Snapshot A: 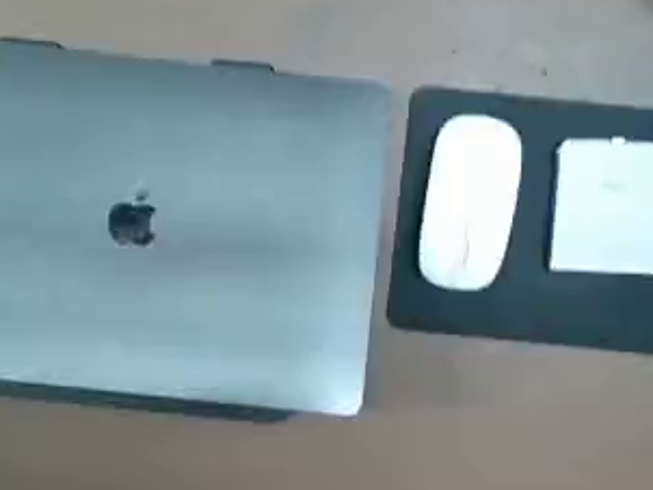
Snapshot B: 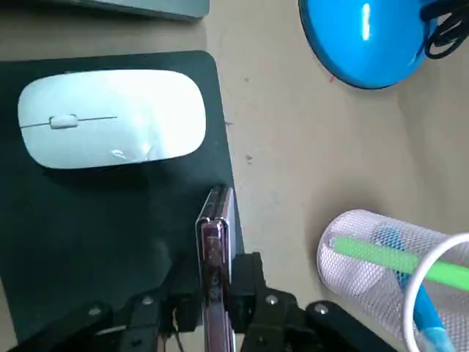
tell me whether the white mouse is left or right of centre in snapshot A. right
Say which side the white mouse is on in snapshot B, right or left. left
